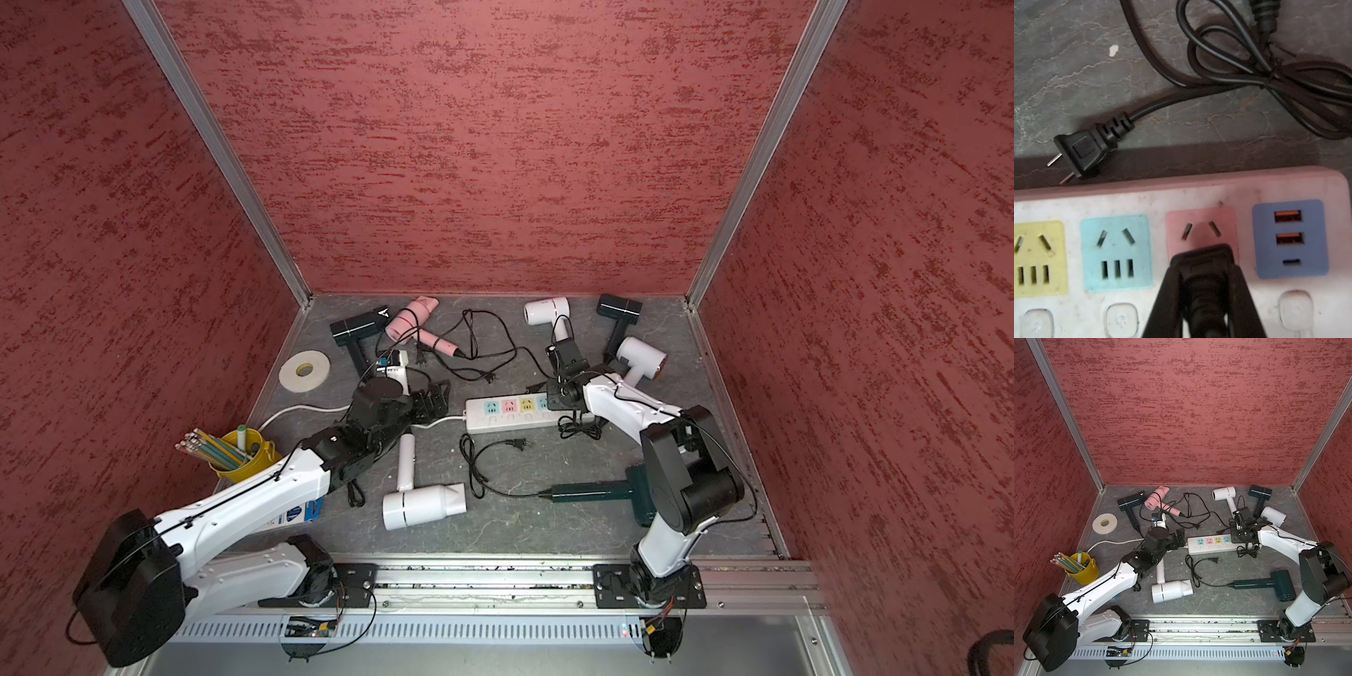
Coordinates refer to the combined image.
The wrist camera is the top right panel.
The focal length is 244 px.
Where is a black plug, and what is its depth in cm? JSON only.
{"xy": [1202, 288], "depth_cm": 8.0}
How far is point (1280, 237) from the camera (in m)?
0.118
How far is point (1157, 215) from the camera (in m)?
0.119
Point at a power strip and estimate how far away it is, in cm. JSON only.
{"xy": [1105, 200], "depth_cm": 12.0}
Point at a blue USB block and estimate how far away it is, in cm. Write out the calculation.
Position in the image: (1288, 238)
Edges: (1254, 242), (1326, 236)
Apparent span = √((1326 − 1254)² + (242 − 236)²) = 72 px
Real span ≈ 3.4 cm
Depth = focal length × real span ÷ apparent span = 244 × 3.4 ÷ 72 = 11.5 cm
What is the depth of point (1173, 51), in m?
0.151
